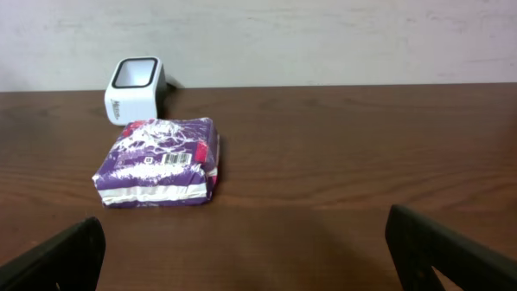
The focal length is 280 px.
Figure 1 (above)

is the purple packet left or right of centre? Left.
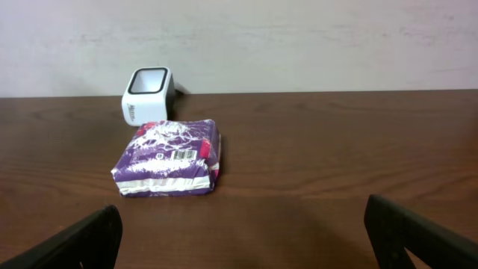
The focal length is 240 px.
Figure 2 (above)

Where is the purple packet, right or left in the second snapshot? Left.
